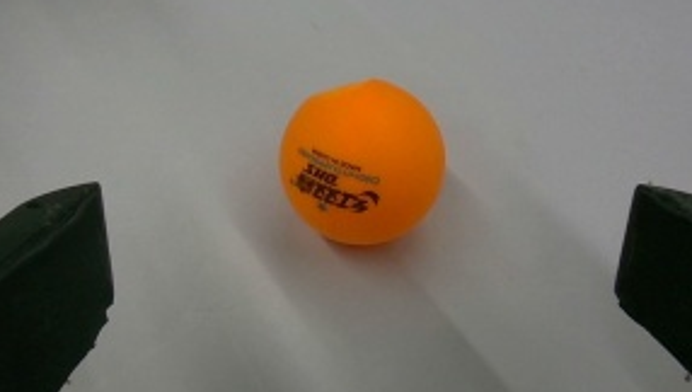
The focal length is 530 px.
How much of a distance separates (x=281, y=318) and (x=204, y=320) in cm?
1.9

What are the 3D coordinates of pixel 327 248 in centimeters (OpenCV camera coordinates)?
(-0.5, 1.4, 13.9)

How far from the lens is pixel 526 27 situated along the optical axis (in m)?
0.18

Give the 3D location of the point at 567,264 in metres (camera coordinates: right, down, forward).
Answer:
(0.057, 0.018, 0.140)

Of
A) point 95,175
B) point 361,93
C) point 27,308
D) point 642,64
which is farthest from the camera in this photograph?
point 642,64

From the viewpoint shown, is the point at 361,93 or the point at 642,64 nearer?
the point at 361,93

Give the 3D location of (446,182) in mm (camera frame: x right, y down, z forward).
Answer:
(28, -4, 151)

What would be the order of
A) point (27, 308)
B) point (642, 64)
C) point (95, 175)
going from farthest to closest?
point (642, 64) > point (95, 175) > point (27, 308)

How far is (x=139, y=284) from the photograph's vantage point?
132mm

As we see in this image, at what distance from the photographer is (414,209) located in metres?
0.12

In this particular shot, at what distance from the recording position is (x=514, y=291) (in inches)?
5.34

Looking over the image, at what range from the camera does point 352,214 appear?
113mm

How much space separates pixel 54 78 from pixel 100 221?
11.2cm

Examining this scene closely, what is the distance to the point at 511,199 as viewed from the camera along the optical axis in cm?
14.9

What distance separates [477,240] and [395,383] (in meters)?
0.04

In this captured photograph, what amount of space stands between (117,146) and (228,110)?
0.114 feet

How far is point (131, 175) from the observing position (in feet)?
0.49

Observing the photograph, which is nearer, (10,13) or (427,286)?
(427,286)

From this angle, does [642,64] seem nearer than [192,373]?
No

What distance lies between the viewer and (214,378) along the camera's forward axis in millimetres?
122

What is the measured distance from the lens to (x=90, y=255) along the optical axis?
7.6cm

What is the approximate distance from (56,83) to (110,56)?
1.9 cm

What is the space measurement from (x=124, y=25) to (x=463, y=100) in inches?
4.70
